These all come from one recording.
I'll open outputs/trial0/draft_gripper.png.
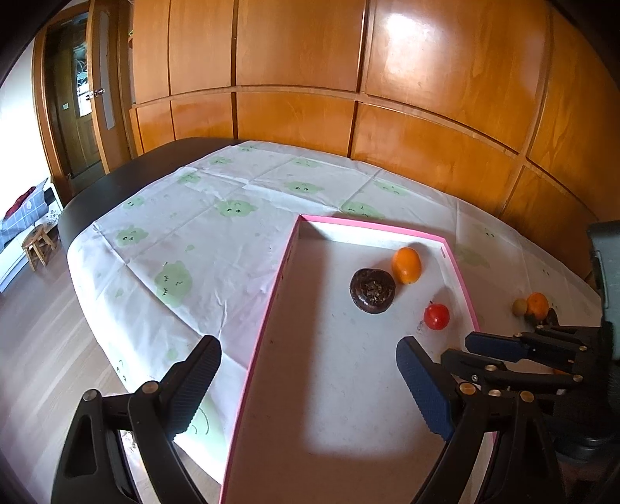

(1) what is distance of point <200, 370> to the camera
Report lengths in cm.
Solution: around 8.4 centimetres
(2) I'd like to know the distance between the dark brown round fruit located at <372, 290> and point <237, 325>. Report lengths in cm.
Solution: around 12.2 centimetres
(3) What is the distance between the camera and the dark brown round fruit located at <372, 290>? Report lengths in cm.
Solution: around 20.3 centimetres
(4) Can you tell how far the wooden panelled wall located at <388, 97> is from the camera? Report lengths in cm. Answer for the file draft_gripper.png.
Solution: around 38.5 centimetres
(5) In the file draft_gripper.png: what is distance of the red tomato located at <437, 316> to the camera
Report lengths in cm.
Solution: around 19.0 centimetres
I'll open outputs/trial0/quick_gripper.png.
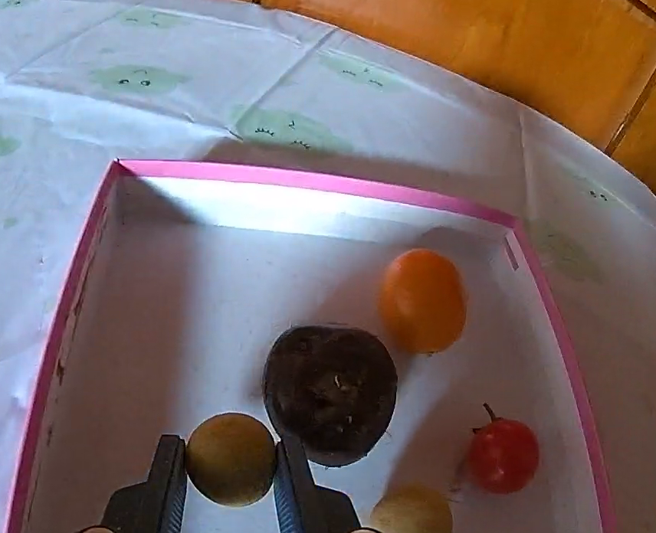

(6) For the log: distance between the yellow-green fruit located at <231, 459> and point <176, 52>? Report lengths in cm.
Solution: around 29.9 centimetres
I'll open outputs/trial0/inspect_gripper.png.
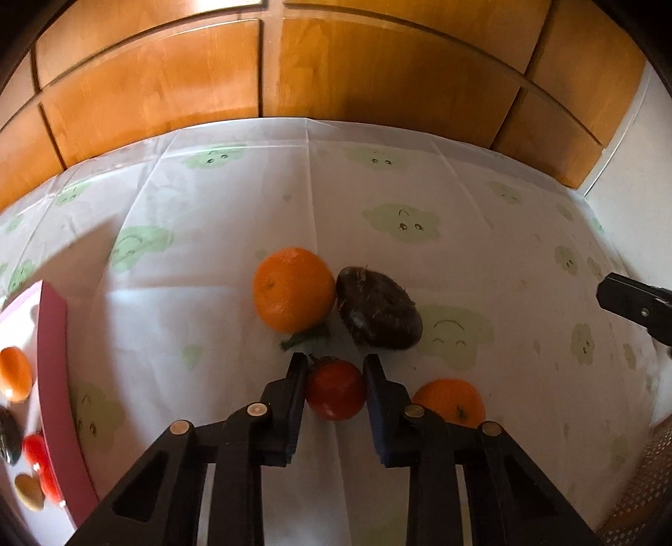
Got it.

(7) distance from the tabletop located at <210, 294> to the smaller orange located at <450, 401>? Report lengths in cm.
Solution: around 13.6 centimetres
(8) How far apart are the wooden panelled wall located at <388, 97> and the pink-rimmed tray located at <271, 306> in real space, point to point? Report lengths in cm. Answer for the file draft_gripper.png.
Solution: around 48.4 centimetres
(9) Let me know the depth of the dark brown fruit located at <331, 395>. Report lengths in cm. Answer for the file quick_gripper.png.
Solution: around 13.4 centimetres
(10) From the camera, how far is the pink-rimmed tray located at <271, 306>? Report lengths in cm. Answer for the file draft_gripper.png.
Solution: around 18.8 centimetres
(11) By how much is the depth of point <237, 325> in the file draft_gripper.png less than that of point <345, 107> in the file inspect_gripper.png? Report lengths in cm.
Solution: 8.2 centimetres
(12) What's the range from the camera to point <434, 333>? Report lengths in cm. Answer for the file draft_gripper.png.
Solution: around 20.0 centimetres
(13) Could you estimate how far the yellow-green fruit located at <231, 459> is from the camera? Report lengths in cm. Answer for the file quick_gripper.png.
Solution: around 10.0 centimetres
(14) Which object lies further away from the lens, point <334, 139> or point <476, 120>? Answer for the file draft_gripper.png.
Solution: point <334, 139>
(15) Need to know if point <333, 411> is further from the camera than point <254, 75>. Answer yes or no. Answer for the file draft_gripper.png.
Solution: no
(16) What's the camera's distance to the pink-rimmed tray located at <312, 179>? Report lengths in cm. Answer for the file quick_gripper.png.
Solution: around 19.7 centimetres
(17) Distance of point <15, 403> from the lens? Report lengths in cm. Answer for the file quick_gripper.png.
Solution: around 12.7 centimetres
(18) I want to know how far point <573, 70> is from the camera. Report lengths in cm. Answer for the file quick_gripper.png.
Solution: around 38.9 centimetres
